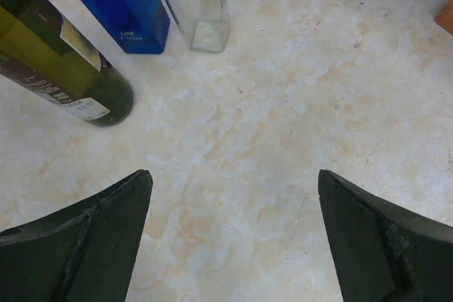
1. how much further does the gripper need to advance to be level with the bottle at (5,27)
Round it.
Roughly 0.12 metres ahead of the tips.
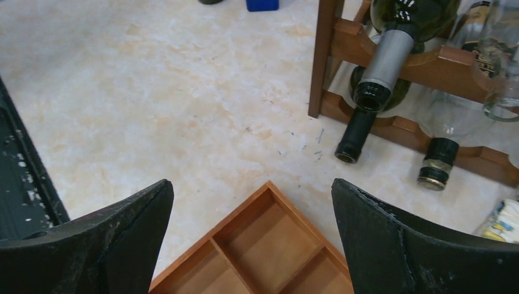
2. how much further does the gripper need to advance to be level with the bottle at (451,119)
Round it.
Roughly 0.14 metres ahead of the tips.
